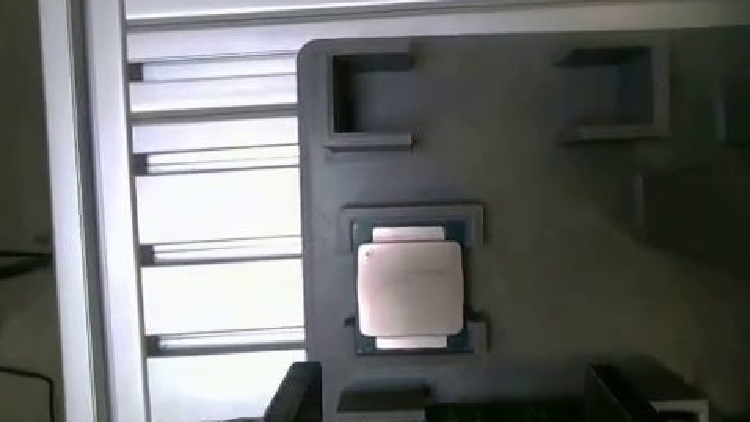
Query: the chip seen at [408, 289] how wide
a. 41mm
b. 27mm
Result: a
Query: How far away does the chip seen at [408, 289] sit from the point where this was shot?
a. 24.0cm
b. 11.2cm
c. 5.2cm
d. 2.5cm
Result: a
